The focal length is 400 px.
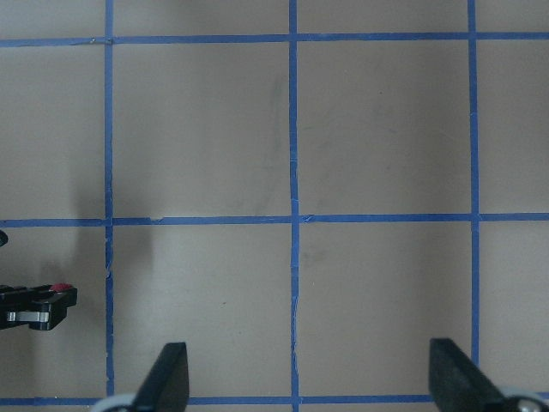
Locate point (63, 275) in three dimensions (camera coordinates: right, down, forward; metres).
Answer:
(-0.277, 0.090, 0.520)

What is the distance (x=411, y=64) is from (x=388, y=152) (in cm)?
11.8

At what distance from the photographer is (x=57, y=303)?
408mm

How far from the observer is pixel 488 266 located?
0.519 meters

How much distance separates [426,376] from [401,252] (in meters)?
0.165

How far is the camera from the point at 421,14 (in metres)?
0.517

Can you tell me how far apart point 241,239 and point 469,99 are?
0.349 metres

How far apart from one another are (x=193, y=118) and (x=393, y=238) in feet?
0.995

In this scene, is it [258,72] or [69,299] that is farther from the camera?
[258,72]

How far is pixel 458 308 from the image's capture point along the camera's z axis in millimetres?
520

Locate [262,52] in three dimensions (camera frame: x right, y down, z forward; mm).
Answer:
(-17, -201, 518)

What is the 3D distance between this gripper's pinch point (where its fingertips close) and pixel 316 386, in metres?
0.403

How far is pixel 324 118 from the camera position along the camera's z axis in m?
0.518

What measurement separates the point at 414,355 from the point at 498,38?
1.407 ft

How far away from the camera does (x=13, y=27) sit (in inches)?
20.40

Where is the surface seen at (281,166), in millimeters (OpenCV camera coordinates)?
(8, -53, 519)

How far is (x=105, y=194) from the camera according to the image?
51.9 centimetres

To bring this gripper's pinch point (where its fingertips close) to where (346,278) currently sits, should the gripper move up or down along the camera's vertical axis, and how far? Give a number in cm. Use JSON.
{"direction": "down", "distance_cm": 3.5}

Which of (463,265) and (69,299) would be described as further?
(463,265)

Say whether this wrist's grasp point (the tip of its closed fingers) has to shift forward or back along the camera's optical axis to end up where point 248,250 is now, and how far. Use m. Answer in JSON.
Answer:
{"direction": "forward", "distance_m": 0.359}

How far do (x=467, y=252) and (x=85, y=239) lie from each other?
0.500 metres

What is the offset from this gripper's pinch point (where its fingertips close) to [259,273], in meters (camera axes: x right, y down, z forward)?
(-0.033, 0.029, 0.359)

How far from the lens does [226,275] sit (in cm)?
52.0

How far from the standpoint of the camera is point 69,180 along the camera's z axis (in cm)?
51.9
